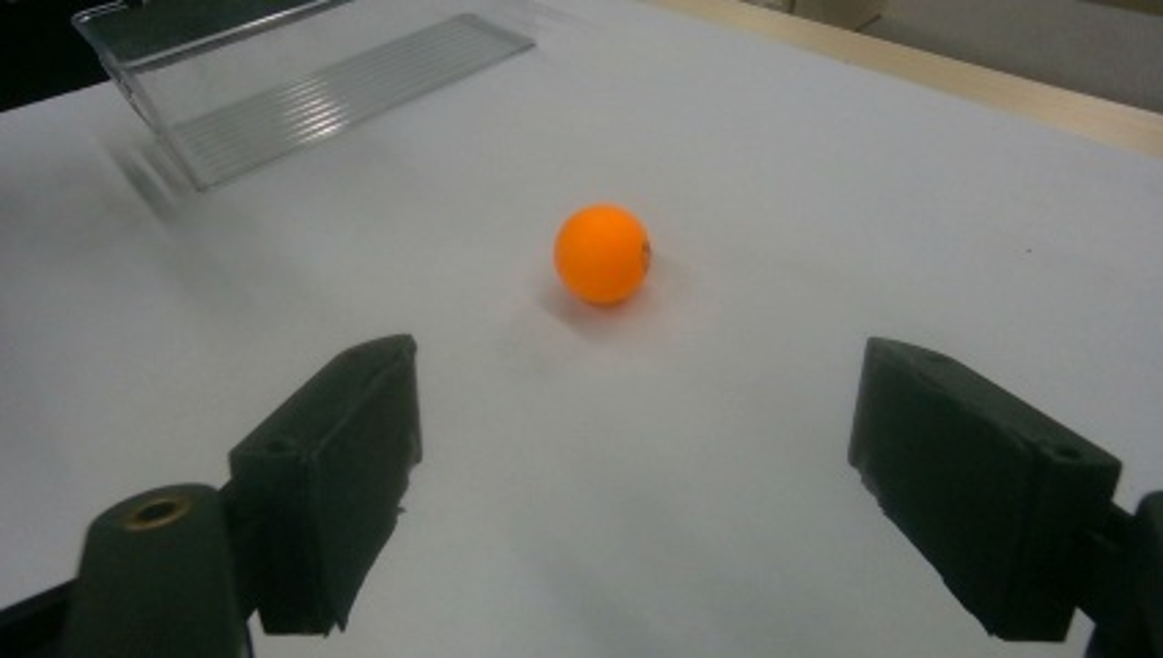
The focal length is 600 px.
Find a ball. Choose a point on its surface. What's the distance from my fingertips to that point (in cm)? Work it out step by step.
Where the fingertips would meet: at (627, 363), depth ≈ 11.2 cm
Ball: at (604, 253), depth ≈ 23.5 cm
Ahead = object depth − fingertip depth = 23.5 − 11.2 = 12.3 cm
Right of the fingertips ≈ 0.1 cm
Down from the fingertips ≈ -3.6 cm
Distance = √(ahead² + right² + down²) = √(12.3² + 0.1² + (-3.6)²) = 12.8 cm
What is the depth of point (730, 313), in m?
0.254
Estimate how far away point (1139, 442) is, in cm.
20.2
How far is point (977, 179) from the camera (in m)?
0.307
